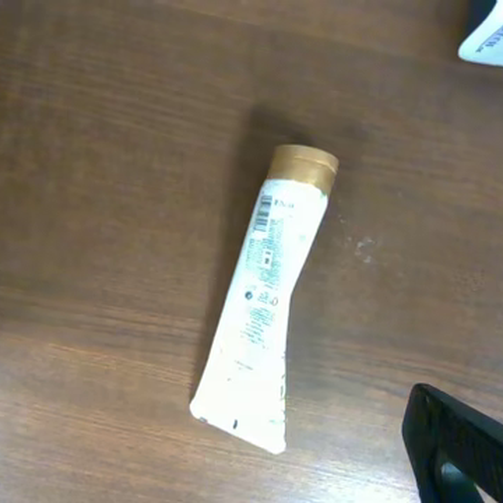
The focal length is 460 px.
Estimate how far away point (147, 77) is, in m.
0.358
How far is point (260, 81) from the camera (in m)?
0.360
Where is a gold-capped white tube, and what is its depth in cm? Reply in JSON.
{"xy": [264, 315], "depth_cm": 31.5}
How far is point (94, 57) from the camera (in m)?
0.357
